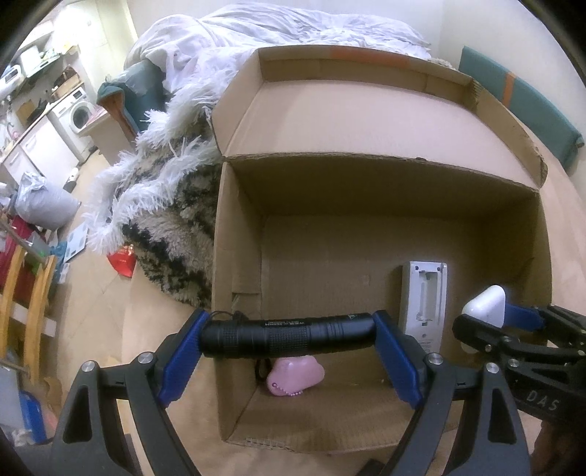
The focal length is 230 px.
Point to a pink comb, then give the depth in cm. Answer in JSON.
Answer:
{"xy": [296, 375], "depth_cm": 17.5}

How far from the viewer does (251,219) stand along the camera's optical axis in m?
0.183

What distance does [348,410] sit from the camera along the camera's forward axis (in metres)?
0.142

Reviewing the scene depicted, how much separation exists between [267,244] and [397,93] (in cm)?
22.1

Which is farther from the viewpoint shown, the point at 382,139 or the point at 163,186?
the point at 163,186

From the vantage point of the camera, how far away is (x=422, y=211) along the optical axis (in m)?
0.197

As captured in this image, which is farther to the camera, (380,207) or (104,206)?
(104,206)

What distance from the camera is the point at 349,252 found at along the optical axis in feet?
0.705

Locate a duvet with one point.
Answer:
(293, 29)

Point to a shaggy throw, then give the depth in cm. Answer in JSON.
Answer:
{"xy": [164, 204], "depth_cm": 19.7}

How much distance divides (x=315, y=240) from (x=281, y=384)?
13.8 cm

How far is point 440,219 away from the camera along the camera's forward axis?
0.211m

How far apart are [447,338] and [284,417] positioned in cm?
18.3

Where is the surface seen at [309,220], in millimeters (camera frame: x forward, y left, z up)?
(224, -19, 28)

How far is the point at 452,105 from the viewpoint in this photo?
7.17 inches

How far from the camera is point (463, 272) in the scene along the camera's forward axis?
198 mm

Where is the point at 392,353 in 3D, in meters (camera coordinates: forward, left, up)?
(0.081, -0.043, -0.044)

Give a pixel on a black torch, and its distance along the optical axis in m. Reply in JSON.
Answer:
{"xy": [288, 335], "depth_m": 0.099}

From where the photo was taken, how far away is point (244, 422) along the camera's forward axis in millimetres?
124

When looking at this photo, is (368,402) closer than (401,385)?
No

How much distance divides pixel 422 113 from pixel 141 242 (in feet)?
0.993
